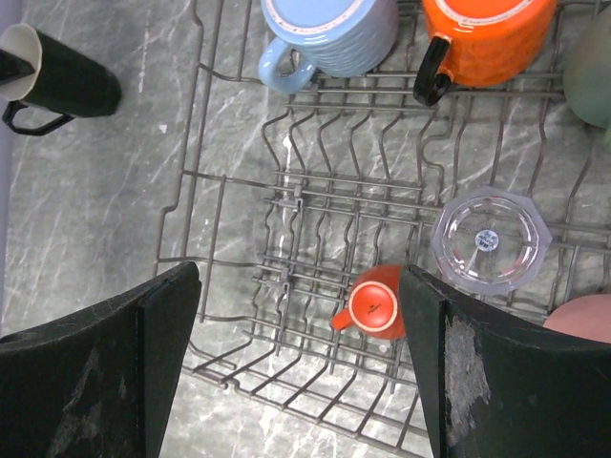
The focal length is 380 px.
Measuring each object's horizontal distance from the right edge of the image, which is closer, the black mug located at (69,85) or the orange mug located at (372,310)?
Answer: The orange mug
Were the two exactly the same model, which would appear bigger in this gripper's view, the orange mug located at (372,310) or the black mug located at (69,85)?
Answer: The orange mug
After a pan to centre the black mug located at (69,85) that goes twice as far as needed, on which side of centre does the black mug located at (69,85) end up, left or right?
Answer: Right
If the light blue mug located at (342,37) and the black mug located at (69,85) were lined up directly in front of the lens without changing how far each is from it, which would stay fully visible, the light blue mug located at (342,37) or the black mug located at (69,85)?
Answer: The light blue mug
